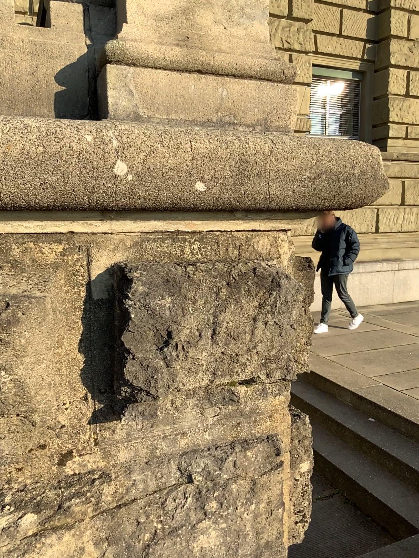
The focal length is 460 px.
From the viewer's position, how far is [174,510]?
3.24 feet

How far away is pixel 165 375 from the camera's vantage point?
89 centimetres

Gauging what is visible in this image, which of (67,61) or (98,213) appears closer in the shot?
(98,213)

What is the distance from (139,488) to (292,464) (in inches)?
17.8

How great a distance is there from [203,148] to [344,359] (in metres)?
4.53

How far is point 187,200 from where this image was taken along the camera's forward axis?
838 millimetres

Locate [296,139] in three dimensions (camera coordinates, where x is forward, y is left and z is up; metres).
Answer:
(0.89, -0.17, 0.26)

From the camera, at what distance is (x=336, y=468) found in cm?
366

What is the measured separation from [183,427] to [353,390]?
3641mm

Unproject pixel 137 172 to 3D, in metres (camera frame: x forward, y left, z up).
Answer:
(0.78, 0.12, 0.17)

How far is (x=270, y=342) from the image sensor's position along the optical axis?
38.3 inches

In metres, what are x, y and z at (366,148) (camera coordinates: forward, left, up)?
(0.94, -0.32, 0.25)

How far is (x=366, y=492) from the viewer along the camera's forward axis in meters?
3.32

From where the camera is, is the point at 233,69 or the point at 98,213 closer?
the point at 98,213

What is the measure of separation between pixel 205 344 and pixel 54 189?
40 centimetres

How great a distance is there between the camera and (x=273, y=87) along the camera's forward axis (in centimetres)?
102

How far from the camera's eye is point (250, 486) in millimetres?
1055

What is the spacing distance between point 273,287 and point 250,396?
250 mm

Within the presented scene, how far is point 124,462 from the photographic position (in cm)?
96

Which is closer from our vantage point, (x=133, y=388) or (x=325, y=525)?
(x=133, y=388)

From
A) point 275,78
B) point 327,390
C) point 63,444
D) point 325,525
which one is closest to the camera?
point 63,444

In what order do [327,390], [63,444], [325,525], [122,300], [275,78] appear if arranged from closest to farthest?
1. [122,300]
2. [63,444]
3. [275,78]
4. [325,525]
5. [327,390]

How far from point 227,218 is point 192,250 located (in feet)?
0.38
